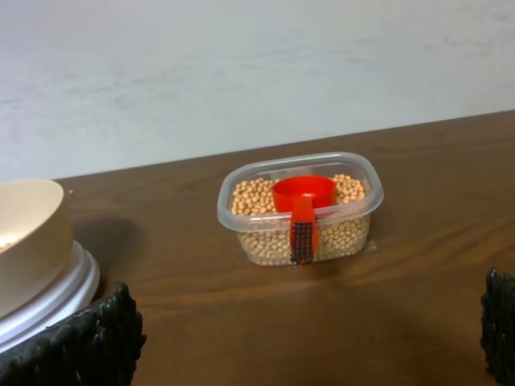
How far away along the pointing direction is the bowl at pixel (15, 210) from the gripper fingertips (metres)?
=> 0.247 metres ahead.
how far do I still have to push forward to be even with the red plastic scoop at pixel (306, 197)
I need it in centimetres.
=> Looks like 22.0 centimetres.
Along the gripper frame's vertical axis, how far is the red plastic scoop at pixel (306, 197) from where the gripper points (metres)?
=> Move the gripper 0.069 metres down.
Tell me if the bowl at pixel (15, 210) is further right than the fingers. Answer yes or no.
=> no
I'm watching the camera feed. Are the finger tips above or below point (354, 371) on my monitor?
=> In the photo, the finger tips are above point (354, 371).
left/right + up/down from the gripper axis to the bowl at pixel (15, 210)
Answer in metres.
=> Shift 0.302 metres left and 0.098 metres down.
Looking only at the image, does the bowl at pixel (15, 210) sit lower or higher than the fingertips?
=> In the image, the bowl at pixel (15, 210) appears higher than the fingertips.
